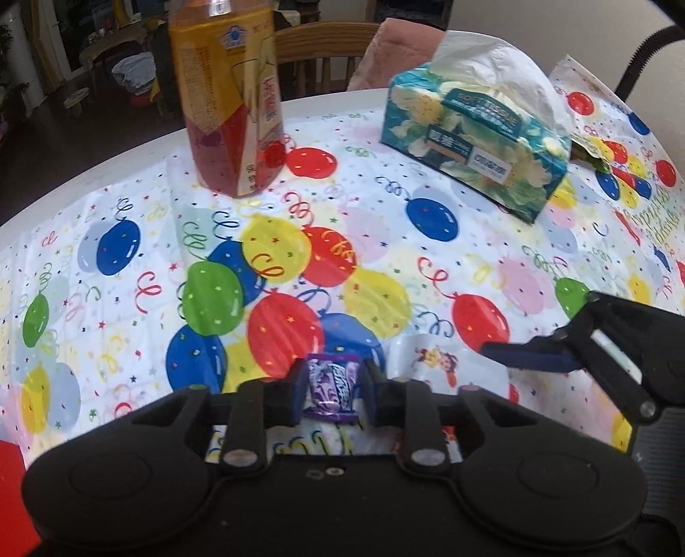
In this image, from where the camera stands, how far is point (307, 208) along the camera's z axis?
8.97 inches

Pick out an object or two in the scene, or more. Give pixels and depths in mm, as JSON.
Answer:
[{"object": "little purple candy", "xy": [332, 386], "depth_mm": 149}, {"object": "big drink bottle", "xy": [229, 99], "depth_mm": 160}, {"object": "tissue box", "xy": [475, 142], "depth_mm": 213}, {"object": "balloon tablecloth", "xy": [129, 206], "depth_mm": 224}]

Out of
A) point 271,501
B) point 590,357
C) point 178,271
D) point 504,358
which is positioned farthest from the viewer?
point 178,271

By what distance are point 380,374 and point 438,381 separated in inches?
1.33

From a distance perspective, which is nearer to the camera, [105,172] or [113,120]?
[105,172]

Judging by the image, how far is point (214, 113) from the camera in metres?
0.167

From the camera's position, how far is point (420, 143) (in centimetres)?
24.9

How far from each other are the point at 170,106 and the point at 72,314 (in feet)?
5.089

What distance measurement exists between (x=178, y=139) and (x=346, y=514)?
337 mm

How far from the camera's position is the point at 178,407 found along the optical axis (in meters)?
0.086

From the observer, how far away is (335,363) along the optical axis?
0.155 metres

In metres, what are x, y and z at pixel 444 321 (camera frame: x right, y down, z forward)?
(0.066, 0.018, 0.188)

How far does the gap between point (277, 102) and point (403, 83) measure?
105 mm

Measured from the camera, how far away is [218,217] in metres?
0.219

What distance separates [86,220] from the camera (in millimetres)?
216

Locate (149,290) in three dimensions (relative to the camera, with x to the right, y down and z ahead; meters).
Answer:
(-0.124, -0.001, 0.188)

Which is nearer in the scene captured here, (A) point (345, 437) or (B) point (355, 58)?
(A) point (345, 437)

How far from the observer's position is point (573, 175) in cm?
26.4
